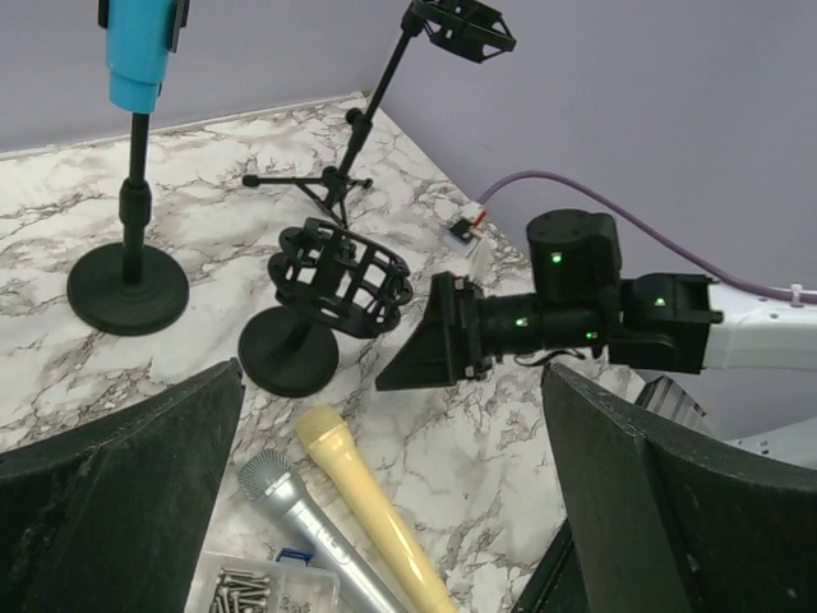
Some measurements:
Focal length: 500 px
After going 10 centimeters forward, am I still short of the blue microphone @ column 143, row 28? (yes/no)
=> Yes.
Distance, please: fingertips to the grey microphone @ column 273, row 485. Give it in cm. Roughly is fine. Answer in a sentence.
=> The grey microphone @ column 273, row 485 lies roughly 32 centimeters from the fingertips.
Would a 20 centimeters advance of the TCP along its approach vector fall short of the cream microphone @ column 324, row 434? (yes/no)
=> No.
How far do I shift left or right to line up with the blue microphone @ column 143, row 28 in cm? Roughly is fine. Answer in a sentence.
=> Centering the tool tip on the blue microphone @ column 143, row 28 calls for a sideways translation of 14 centimeters to the left.
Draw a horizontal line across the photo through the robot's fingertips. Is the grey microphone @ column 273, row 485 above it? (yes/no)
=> No.
